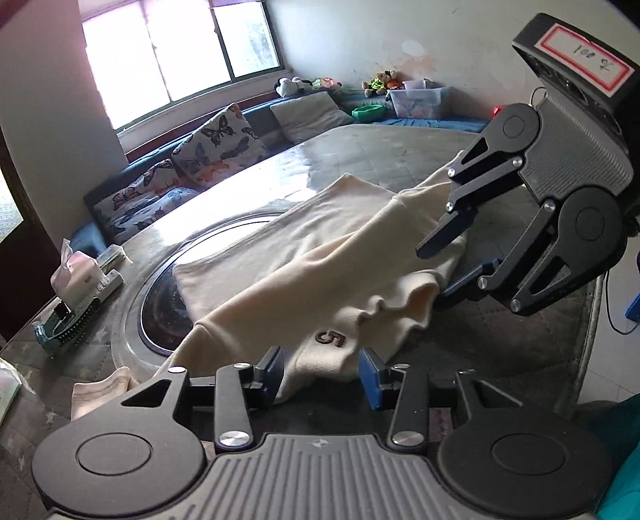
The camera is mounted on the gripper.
Check whether the distance from the camera to pixel (547, 393) is below 3.4in.

No

Determine whether pixel (365, 324) is located at a distance greater than 6in from the camera.

Yes

In this picture, how far from the camera is pixel (222, 213)? Use a full sentence.

Along the camera's viewing axis, pixel (222, 213) is 18.8in out.

Estimate the distance between the camera and pixel (183, 241). Use a full sentence.

The estimated depth of pixel (183, 241) from the camera is 17.2in.

What depth does the camera see pixel (74, 274) at? Use a full sentence.

Relative to the camera, pixel (74, 274) sits at a depth of 13.7in.

